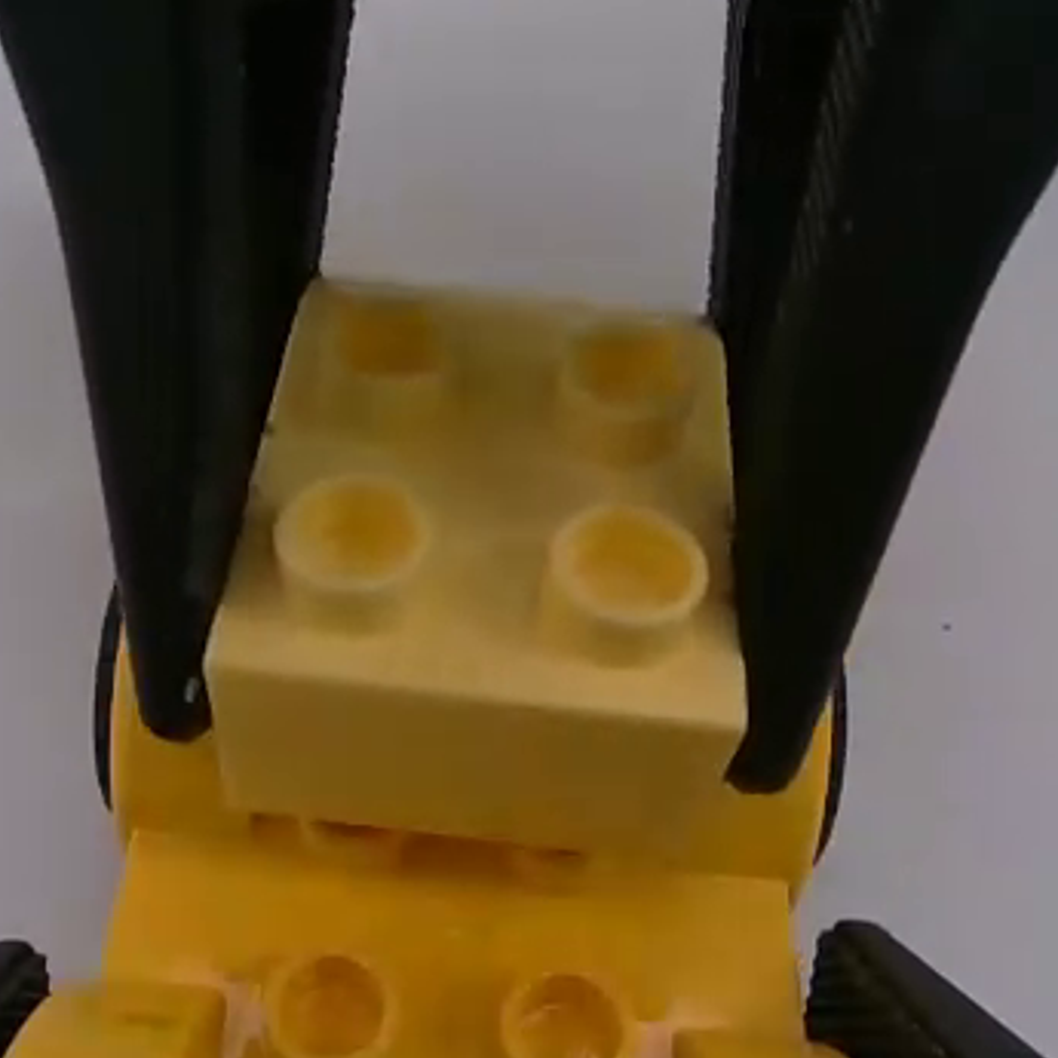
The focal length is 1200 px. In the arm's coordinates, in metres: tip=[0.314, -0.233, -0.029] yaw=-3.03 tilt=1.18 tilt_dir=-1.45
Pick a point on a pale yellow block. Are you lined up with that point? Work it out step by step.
Pale yellow block: pixel (473, 559)
Spot straight below the gripper: (428, 1001)
Offset right in the image ~ 0.003 m
Offset up in the image ~ 0.013 m
Image right, in the arm's axes = (cos(yaw), sin(yaw)) = (cos(-3.03), sin(-3.03)) = (-0.994, -0.111)
Image up, in the arm's axes = (-sin(yaw), cos(yaw)) = (0.111, -0.994)
Move = offset right * image right + offset up * image up = 0.003 * (-0.994, -0.111) + 0.013 * (0.111, -0.994) = (-0.002, -0.013) m
Goal = tip + move = (0.314, -0.233) + (-0.002, -0.013) = (0.312, -0.246) m
Length of the move = sqrt((-0.002)**2 + (-0.013)**2) = 0.013 m
Lined up (within 0.02 m)? 0.013 < 0.02, so yes
